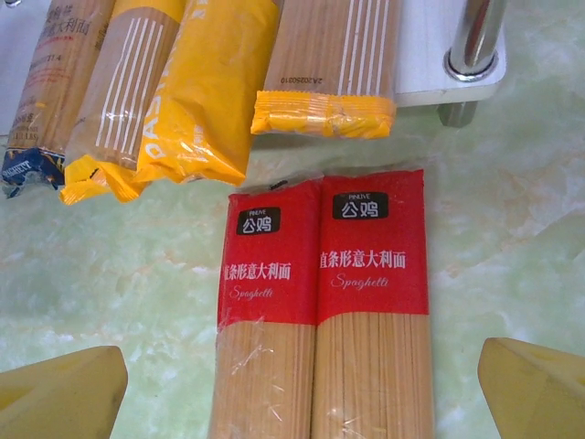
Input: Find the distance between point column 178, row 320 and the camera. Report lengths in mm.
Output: 306 mm.
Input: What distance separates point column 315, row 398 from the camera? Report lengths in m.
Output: 0.234 m.
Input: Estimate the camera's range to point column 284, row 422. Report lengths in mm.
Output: 225 mm.
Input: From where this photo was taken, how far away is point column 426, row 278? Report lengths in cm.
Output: 24.2 cm.
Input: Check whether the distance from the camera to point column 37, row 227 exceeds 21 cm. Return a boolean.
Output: True
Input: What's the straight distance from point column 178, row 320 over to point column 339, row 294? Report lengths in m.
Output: 0.150 m.
